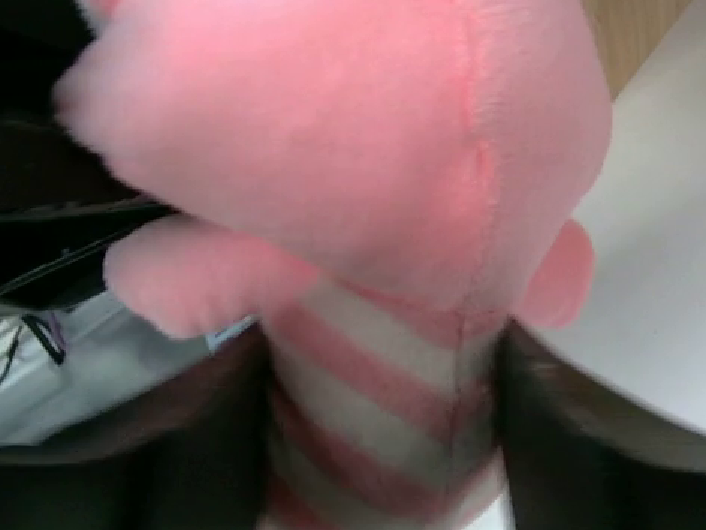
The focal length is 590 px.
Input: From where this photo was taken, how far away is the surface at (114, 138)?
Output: It's about 10.1cm away.
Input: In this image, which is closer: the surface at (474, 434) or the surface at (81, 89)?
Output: The surface at (81, 89) is nearer the lens.
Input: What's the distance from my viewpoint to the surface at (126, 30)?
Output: About 9.9cm from the camera.
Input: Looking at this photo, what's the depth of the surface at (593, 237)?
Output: Estimated at 41.3cm.
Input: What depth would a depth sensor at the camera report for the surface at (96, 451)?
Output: It's about 6.7cm away.
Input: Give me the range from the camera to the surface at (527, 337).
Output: 11.9cm.
